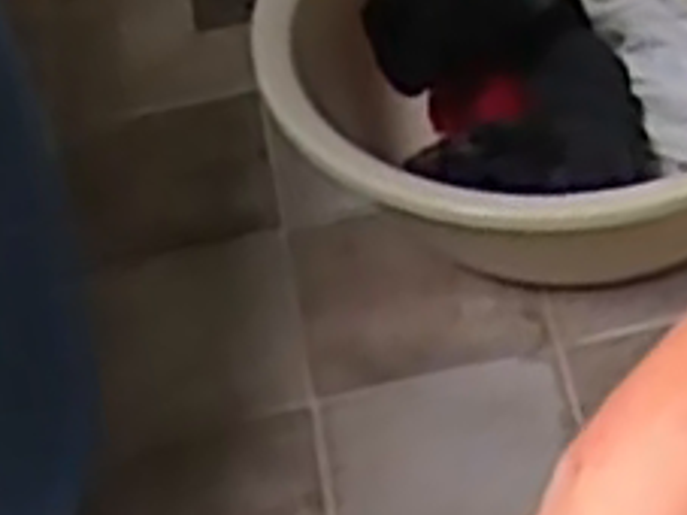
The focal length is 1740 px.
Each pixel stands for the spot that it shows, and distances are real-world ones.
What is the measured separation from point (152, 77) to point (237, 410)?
0.32 meters

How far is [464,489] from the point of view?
0.96 m

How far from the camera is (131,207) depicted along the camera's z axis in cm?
117.8

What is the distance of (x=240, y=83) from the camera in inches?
49.93

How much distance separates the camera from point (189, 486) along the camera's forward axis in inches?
39.25

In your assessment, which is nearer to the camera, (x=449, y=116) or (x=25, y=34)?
(x=449, y=116)

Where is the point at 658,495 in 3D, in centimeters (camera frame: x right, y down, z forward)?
(6.2, 4.7, 34.2)

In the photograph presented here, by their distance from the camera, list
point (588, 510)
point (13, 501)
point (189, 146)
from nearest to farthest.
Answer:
point (588, 510)
point (13, 501)
point (189, 146)

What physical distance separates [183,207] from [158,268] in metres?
0.07

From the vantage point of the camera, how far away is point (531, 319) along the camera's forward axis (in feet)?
3.43

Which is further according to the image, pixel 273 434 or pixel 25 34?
pixel 25 34

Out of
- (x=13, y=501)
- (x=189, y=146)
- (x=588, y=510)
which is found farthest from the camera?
(x=189, y=146)

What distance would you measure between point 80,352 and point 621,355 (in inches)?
12.31

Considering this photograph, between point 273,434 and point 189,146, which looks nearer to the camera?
point 273,434

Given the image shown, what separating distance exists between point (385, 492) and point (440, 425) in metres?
0.06

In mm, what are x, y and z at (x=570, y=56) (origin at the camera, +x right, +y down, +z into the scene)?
(141, -125, 1075)

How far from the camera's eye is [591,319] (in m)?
1.03

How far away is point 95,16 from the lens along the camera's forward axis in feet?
4.34

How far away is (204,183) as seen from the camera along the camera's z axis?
3.924 ft

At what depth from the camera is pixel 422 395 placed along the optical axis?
103.1 cm

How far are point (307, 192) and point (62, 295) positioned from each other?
0.610ft

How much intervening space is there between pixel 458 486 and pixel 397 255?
7.80 inches

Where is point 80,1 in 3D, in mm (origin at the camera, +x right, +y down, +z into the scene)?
(-199, -195, 1343)
